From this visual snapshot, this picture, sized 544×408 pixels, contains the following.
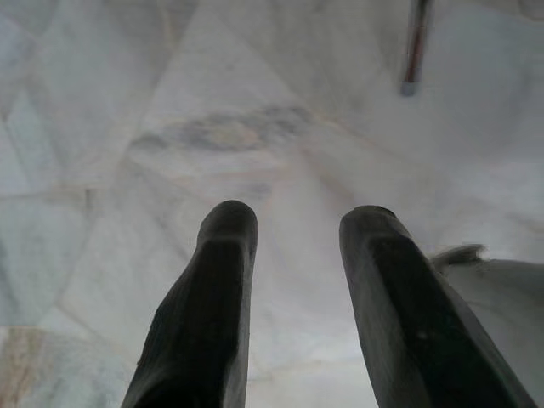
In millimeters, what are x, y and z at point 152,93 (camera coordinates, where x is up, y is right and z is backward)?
(214, -237, -671)

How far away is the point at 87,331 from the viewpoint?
695 mm

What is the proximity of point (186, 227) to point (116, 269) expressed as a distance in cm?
17.4

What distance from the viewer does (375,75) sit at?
0.55 m

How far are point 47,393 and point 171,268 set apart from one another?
39.7cm

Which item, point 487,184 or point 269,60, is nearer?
point 487,184

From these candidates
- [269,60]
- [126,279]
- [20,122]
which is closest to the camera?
[269,60]

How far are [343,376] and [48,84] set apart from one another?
86.7cm

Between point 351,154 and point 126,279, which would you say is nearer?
point 351,154

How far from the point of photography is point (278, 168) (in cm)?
59.1

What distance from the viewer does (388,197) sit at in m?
0.55

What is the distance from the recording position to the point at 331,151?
57.1 centimetres

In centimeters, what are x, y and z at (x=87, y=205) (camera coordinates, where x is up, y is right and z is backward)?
(-0.4, -38.0, -69.9)

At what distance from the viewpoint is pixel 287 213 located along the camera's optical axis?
0.59 meters

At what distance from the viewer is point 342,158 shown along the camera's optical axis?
1.860 feet

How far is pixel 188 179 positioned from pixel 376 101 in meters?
0.35

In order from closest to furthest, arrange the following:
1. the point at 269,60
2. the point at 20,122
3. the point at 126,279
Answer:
the point at 269,60
the point at 126,279
the point at 20,122

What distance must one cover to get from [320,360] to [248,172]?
1.115 feet

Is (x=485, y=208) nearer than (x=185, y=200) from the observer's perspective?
Yes

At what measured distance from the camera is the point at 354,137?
56.2 cm

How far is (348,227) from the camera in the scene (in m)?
0.09

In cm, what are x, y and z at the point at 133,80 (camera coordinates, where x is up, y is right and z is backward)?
(25.0, -28.6, -70.1)

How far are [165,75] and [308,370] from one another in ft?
1.96
